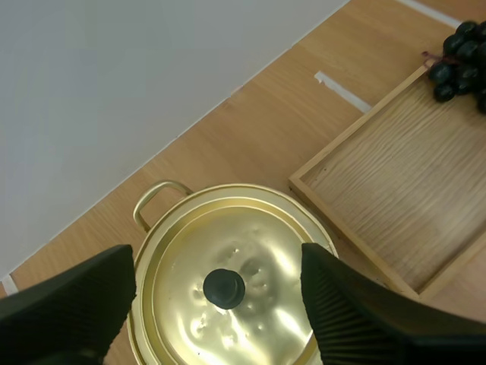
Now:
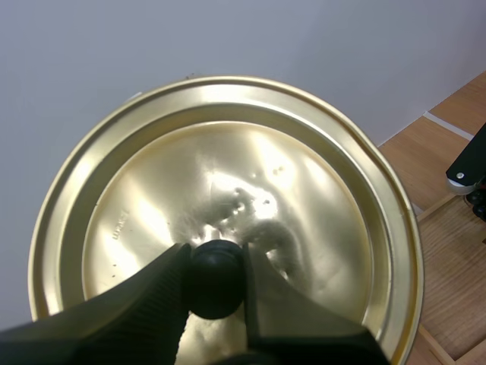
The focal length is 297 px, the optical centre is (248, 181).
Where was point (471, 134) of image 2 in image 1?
[427, 6]
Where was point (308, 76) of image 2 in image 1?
out of view
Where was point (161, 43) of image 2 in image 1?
out of view
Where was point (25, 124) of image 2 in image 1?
out of view
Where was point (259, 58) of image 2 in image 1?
out of view
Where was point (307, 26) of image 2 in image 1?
out of view
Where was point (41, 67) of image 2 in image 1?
out of view
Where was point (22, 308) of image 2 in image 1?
out of view
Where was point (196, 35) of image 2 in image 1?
out of view
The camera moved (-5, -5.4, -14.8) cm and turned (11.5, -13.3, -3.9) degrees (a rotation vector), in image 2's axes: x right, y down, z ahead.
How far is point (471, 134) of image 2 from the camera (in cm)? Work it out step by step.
Same point in image 1: (427, 6)
Lens distortion: small
Without the rotation = (427, 6) rotated by (-11.5, 13.3, 3.9) degrees = (525, 70)
Shift in y = 70 - 134 = -64 px
Pixels from centre = 70 - 181 = -111 px
Depth = (focal length * move down - pixels from centre * move ahead) / shift = (297 * (-5.4) - (-111) * (-14.8)) / (-64) = (-1603.8 - 1642.8) / (-64) = -3246.6 / (-64) = 50.7 cm
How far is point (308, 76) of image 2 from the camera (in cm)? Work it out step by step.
Same point in image 1: out of view, so can't triangulate
Depth ≈ 37.4 cm
